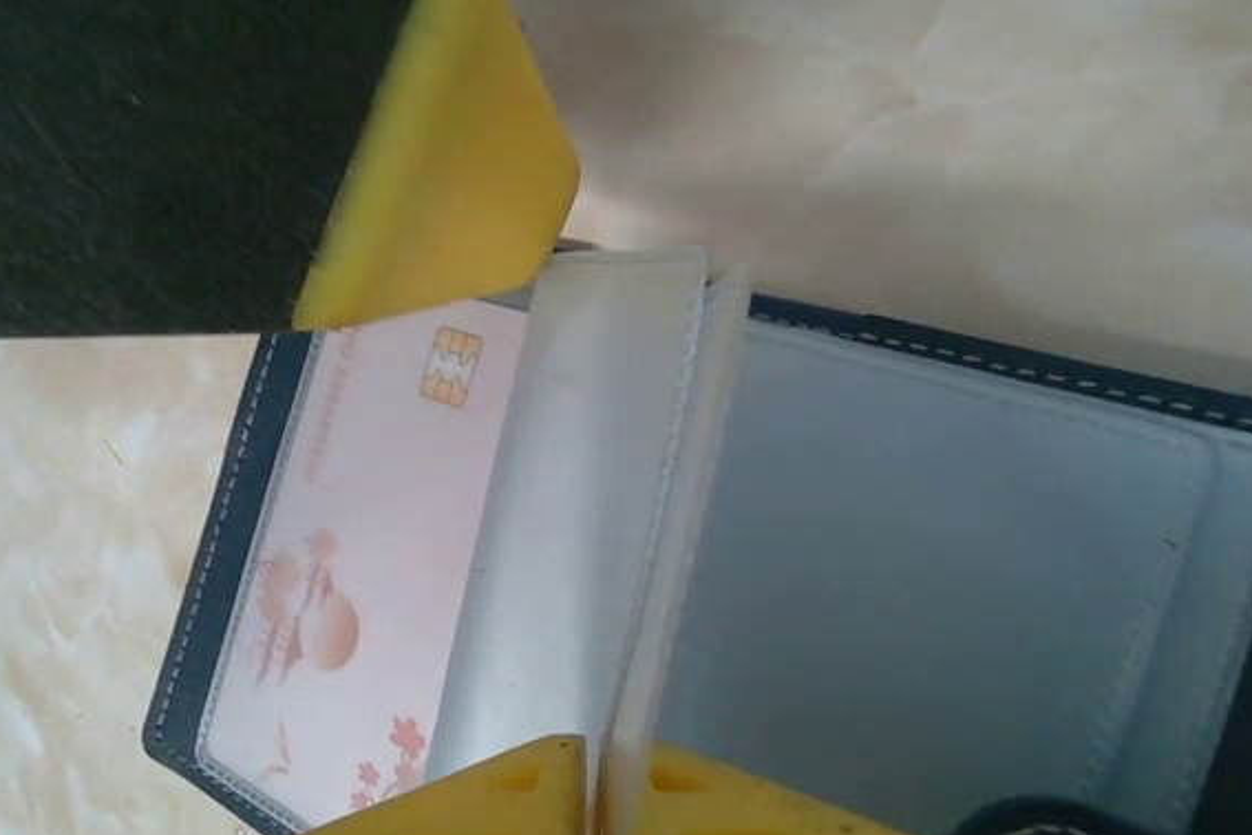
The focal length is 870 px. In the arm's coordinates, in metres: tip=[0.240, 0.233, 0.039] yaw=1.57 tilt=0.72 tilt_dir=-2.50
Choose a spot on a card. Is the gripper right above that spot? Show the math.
Card: pixel (361, 548)
Where the gripper would land: (685, 731)
Gap right in the image: about -0.053 m
Gap up in the image: about 0.025 m
Image right, in the arm's axes = (cos(yaw), sin(yaw)) = (cos(1.57), sin(1.57)) = (0.001, 1.000)
Image up, in the arm's axes = (-sin(yaw), cos(yaw)) = (-1.000, 0.001)
Move = gap right * image right + gap up * image up = -0.053 * (0.001, 1.000) + 0.025 * (-1.000, 0.001) = (-0.025, -0.053) m
Goal = tip + move = (0.240, 0.233) + (-0.025, -0.053) = (0.215, 0.180) m
Distance to move = sqrt((-0.025)^2 + (-0.053)^2) = 0.059 m
Lined up (within 0.02 m)? 0.059 >= 0.02, so no
